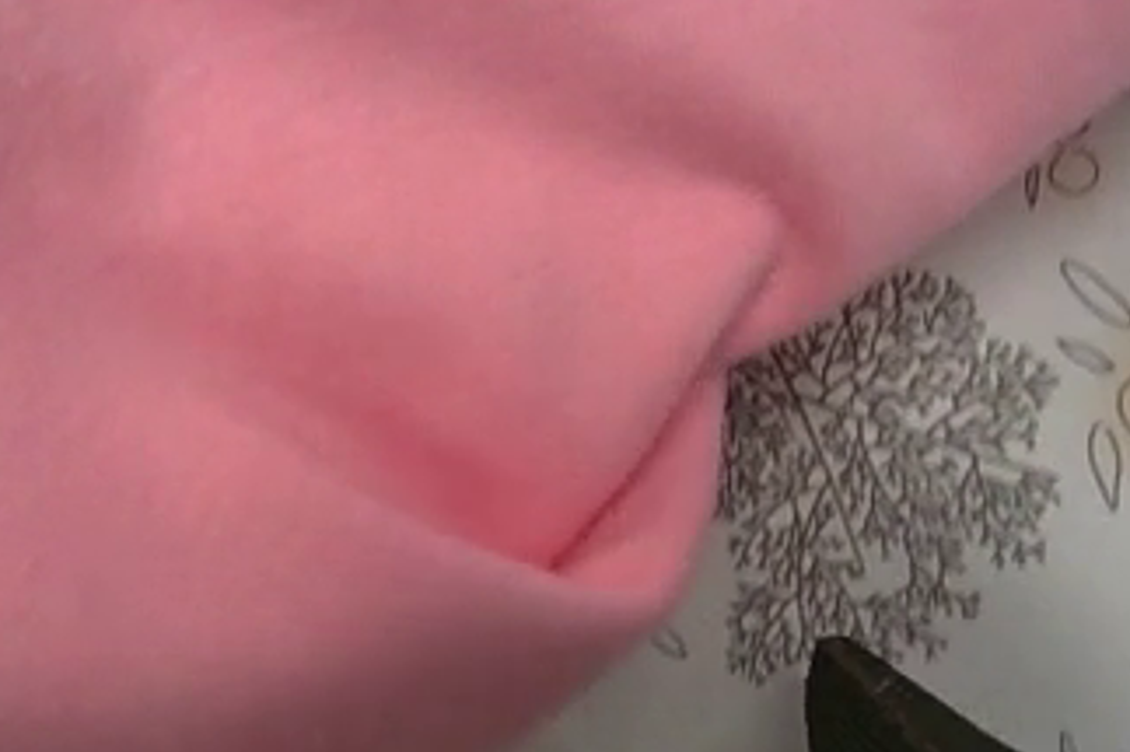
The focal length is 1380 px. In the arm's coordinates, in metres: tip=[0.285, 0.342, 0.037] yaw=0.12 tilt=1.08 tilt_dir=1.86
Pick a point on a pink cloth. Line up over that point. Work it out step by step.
Pink cloth: pixel (120, 173)
Spot straight below the gripper: (570, 679)
Gap right in the image ≈ -0.002 m
Gap up in the image ≈ 0.027 m
Image right, in the arm's axes = (cos(yaw), sin(yaw)) = (cos(0.12), sin(0.12)) = (0.993, 0.120)
Image up, in the arm's axes = (-sin(yaw), cos(yaw)) = (-0.120, 0.993)
Move = gap right × image right + gap up × image up = -0.002 × (0.993, 0.120) + 0.027 × (-0.120, 0.993) = (-0.005, 0.027) m
Target = tip + move = (0.285, 0.342) + (-0.005, 0.027) = (0.280, 0.369) m
Distance to move = √((-0.005)² + 0.027²) = 0.027 m
Lined up before moving (within 0.02 m)? 0.027 ≥ 0.02, so no
